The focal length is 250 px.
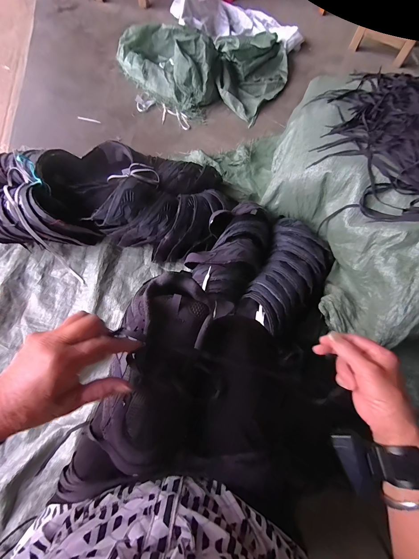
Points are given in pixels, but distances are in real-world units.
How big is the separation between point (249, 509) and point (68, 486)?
0.731ft

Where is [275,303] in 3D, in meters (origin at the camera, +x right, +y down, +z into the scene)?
(0.168, 0.062, 0.640)

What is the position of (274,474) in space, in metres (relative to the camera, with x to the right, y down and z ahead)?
(0.176, 0.526, 0.679)

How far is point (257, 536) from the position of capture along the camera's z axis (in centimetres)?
27.6

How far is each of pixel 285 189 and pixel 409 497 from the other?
0.722 m

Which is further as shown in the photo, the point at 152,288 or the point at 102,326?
the point at 152,288

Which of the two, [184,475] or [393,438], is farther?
[184,475]

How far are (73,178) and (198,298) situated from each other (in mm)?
706

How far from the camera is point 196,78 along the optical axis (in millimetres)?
1078

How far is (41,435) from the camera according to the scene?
659mm

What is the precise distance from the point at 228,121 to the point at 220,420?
119.4cm

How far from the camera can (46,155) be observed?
0.770 m

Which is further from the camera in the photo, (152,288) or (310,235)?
(310,235)

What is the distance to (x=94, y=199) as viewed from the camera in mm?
809

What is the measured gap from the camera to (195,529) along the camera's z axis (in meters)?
0.239

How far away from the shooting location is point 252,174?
1.006m

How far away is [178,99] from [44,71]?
74.5 cm

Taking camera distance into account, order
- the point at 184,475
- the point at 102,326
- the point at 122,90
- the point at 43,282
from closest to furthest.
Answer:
the point at 102,326 → the point at 184,475 → the point at 43,282 → the point at 122,90

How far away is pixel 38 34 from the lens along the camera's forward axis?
1.363 m

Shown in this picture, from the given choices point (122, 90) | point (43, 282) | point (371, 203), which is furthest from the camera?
point (122, 90)

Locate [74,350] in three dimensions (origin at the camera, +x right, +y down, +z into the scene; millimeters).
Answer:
(-124, 66, 233)

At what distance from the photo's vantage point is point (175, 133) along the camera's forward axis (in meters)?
1.112

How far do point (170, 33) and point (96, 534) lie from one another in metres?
1.783
